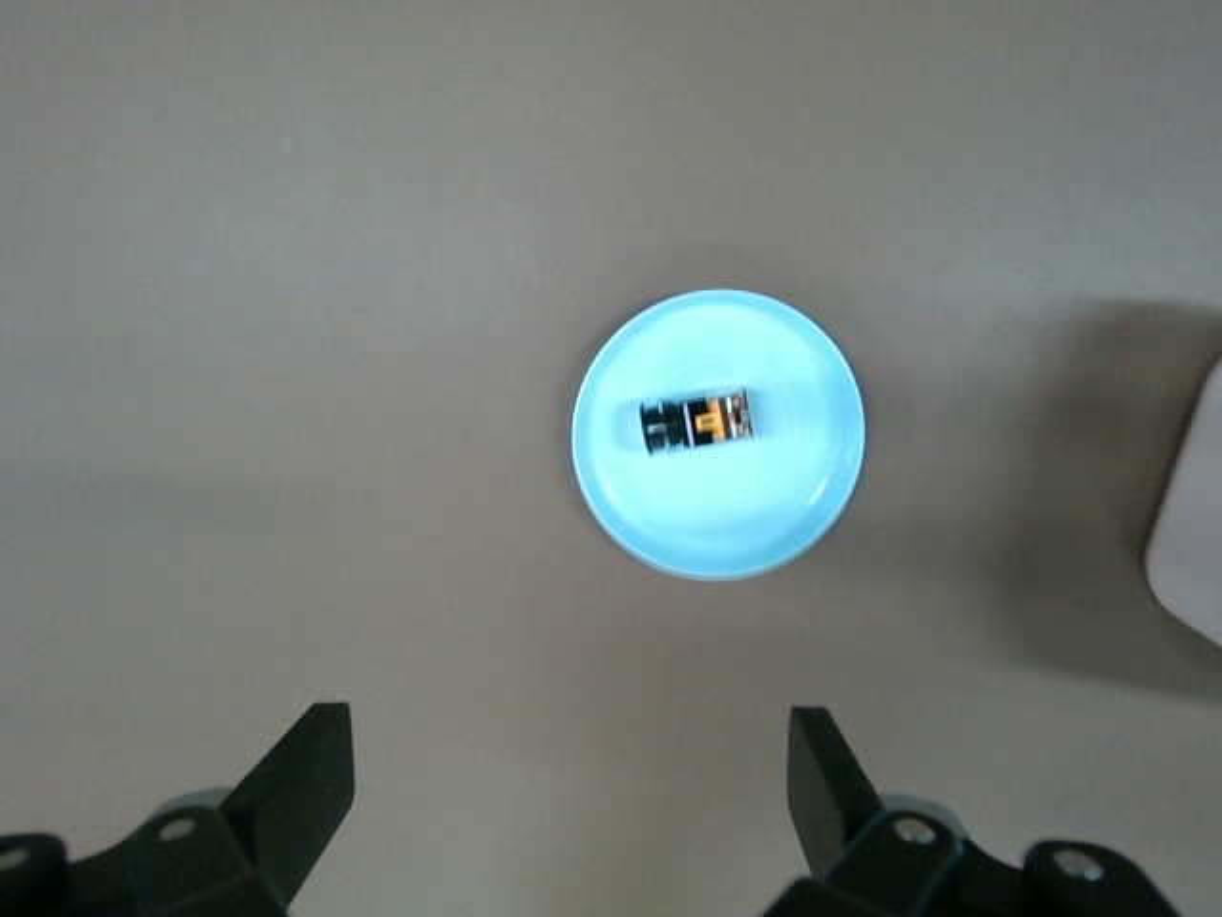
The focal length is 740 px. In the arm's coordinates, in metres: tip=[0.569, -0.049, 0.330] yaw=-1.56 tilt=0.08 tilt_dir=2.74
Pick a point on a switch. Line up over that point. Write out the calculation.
Switch: at (692, 419)
Spot straight below the gripper: (617, 481)
Error right in the image ≈ 0.046 m
Error up in the image ≈ 0.044 m
Image right, in the arm's axes = (cos(yaw), sin(yaw)) = (cos(-1.56), sin(-1.56)) = (0.011, -1.000)
Image up, in the arm's axes = (-sin(yaw), cos(yaw)) = (1.000, 0.011)
Move = error right · image right + error up · image up = 0.046 · (0.011, -1.000) + 0.044 · (1.000, 0.011) = (0.045, -0.046) m
Goal = tip + move = (0.569, -0.049) + (0.045, -0.046) = (0.614, -0.095) m
Length of the move = √(0.045² + (-0.046)²) = 0.064 m
Lined up before the move (within 0.02 m)? 0.064 ≥ 0.02, so no
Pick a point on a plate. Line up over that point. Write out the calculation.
Plate: at (764, 518)
Spot straight below the gripper: (617, 481)
Error right in the image ≈ 0.097 m
Error up in the image ≈ -0.027 m
Image right, in the arm's axes = (cos(yaw), sin(yaw)) = (cos(-1.56), sin(-1.56)) = (0.011, -1.000)
Image up, in the arm's axes = (-sin(yaw), cos(yaw)) = (1.000, 0.011)
Move = error right · image right + error up · image up = 0.097 · (0.011, -1.000) + (-0.027) · (1.000, 0.011) = (-0.026, -0.097) m
Goal = tip + move = (0.569, -0.049) + (-0.026, -0.097) = (0.543, -0.146) m
Length of the move = √((-0.026)² + (-0.097)²) = 0.100 m
Lined up before the move (within 0.02 m)? 0.100 ≥ 0.02, so no
